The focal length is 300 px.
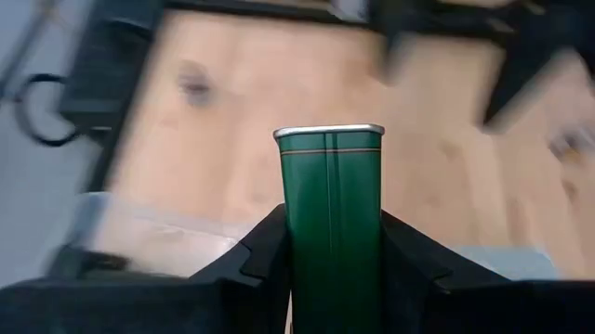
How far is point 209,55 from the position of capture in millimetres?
482

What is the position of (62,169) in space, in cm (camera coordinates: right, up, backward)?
(-104.8, 0.2, -131.7)

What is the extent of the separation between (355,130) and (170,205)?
14.19 inches

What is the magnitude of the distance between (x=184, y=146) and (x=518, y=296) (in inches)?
16.91

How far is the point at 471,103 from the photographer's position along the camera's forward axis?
476mm

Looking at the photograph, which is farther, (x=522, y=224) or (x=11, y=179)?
(x=11, y=179)

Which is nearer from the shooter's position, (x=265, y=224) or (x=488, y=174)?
(x=265, y=224)

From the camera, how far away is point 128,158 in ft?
1.340

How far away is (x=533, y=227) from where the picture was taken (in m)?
0.403

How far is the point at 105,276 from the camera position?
1.136 feet

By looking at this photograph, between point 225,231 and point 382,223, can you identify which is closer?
point 382,223

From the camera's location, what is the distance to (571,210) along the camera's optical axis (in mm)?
416

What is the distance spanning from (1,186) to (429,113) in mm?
1755

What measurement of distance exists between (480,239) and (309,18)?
1.417 feet

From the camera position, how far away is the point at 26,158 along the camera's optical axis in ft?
4.433

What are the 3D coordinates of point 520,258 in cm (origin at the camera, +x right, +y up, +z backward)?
(24.1, -9.7, -32.6)

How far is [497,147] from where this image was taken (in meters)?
0.448

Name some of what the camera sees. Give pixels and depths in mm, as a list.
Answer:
- dark green boxy tin (332, 223): 83 mm
